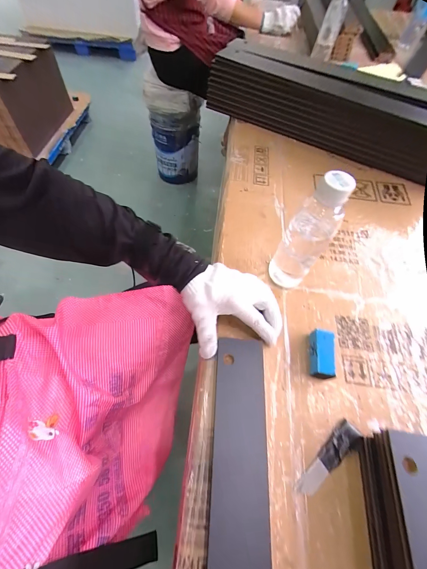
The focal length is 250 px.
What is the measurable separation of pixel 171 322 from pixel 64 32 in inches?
95.76

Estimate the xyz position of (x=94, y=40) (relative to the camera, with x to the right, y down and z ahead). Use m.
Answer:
(-0.864, -1.754, 1.776)

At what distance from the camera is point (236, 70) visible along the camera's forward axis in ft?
1.74

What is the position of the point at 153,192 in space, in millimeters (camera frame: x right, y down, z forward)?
(-388, -593, 1606)

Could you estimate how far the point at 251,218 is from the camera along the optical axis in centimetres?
48.4

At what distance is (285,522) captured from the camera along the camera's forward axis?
0.881 ft

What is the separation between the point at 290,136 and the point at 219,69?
0.21m

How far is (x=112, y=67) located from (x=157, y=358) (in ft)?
7.08

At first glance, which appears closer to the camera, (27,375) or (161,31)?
(27,375)

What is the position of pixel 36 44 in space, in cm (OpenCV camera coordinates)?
(-85.3, -115.3, 117.6)

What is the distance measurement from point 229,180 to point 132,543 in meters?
0.62

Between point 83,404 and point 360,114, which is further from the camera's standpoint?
point 360,114

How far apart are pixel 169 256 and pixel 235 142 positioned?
1.320 ft

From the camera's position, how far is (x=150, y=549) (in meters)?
0.36

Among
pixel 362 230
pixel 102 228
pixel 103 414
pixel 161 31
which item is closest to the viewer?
pixel 102 228

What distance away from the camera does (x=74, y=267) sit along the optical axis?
122.8 centimetres

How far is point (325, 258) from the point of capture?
443 mm

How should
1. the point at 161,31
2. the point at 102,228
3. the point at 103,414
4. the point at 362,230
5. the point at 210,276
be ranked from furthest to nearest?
1. the point at 161,31
2. the point at 362,230
3. the point at 103,414
4. the point at 210,276
5. the point at 102,228

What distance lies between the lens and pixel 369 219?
1.627 feet

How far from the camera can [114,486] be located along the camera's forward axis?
0.40 meters

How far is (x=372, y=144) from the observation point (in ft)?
1.76

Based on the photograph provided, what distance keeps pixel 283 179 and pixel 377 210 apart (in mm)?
190
